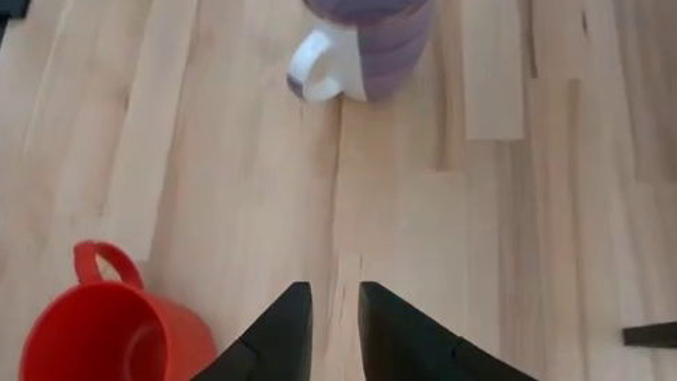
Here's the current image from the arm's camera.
Prompt: If the items were numbered upward starting from the bottom of the picture, which of the red cup at column 119, row 342 or the handle at column 316, row 48 gets the larger number?
Response: the handle

Prompt: To centre the red cup at column 119, row 342 in a zoomed-in view, which direction should the image itself be dragged, left or right?
Response: right

Prompt: If the robot must leave behind whichever item appears nearer the top of the photo, which of the handle at column 316, row 48 or the red cup at column 119, row 342 does it take?
Response: the red cup

Prompt: If the image were rotated 180 degrees in its own plane, which side of the handle at column 316, row 48 would the red cup at column 119, row 342 be on, left or right?
Response: right

